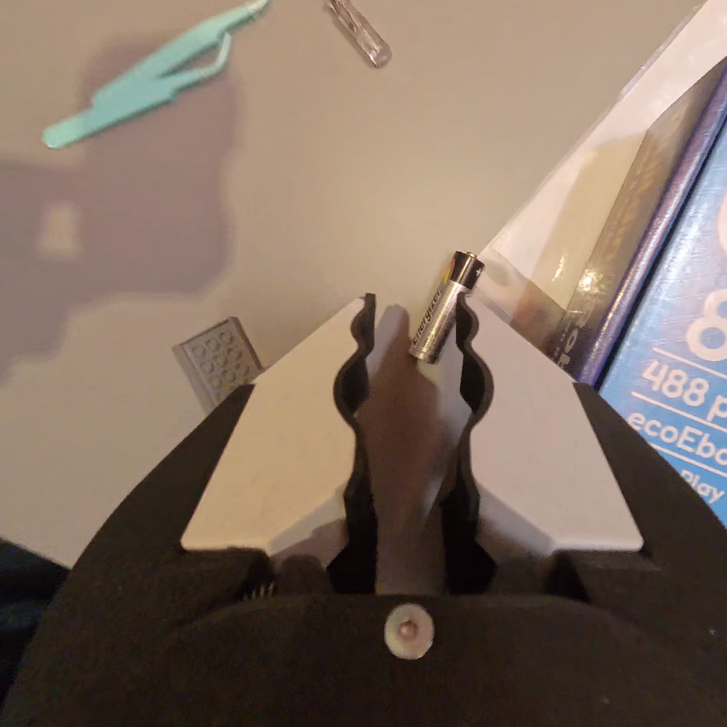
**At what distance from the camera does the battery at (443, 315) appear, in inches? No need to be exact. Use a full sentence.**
Seen from the camera, the battery at (443, 315) lies at a depth of 7 inches.

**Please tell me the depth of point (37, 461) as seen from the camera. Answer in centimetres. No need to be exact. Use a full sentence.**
Point (37, 461) lies at roughly 24 centimetres from the camera.

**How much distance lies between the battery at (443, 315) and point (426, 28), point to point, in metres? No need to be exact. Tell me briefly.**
Straight-line distance, the battery at (443, 315) to point (426, 28): 0.12 metres.

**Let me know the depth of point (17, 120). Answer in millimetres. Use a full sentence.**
Point (17, 120) is at a depth of 213 millimetres.

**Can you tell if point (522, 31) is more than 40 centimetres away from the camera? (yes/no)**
No

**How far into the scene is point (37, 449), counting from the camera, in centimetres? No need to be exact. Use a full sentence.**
Point (37, 449) is at a depth of 24 centimetres.

